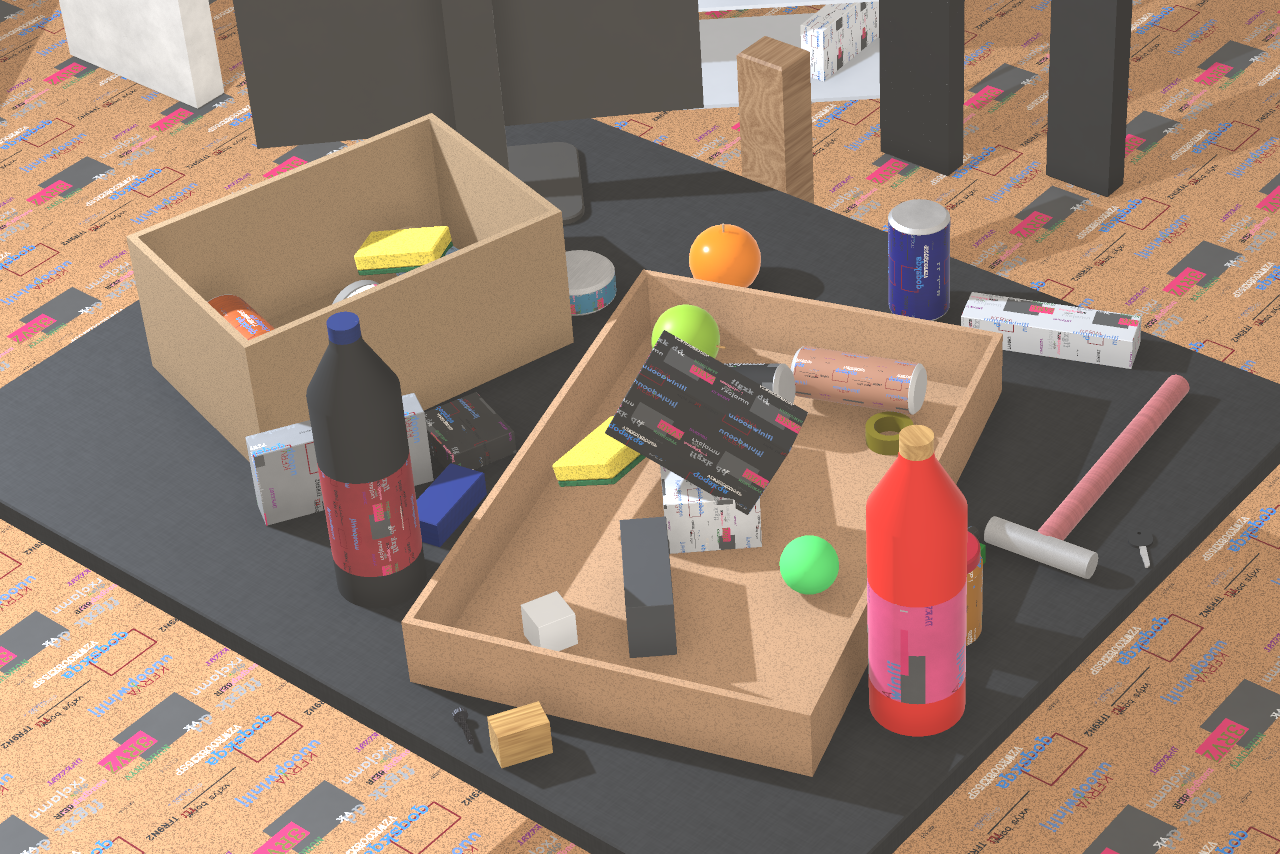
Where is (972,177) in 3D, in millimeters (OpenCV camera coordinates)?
(540, -405, 4640)

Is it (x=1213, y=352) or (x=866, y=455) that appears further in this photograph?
(x=1213, y=352)

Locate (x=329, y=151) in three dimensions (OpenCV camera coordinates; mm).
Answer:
(-524, -465, 4824)

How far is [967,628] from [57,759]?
1.491 m

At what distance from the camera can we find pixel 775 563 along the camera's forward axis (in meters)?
2.786

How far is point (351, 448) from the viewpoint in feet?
8.706

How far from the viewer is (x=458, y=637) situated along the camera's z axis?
2624 millimetres

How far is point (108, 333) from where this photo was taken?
3.171 metres

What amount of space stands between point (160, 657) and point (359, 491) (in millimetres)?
1230

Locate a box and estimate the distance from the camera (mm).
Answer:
[1056, 329], 3007 mm

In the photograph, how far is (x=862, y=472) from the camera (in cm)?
289.0

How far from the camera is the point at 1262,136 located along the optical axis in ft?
15.370

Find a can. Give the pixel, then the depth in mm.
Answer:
(859, 380), 2922 mm

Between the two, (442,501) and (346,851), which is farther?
(346,851)

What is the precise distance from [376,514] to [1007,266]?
1943 millimetres

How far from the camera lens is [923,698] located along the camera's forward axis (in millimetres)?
2558

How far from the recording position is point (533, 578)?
2790mm

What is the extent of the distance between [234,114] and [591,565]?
92.01 inches

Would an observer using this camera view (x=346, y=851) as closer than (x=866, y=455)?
No
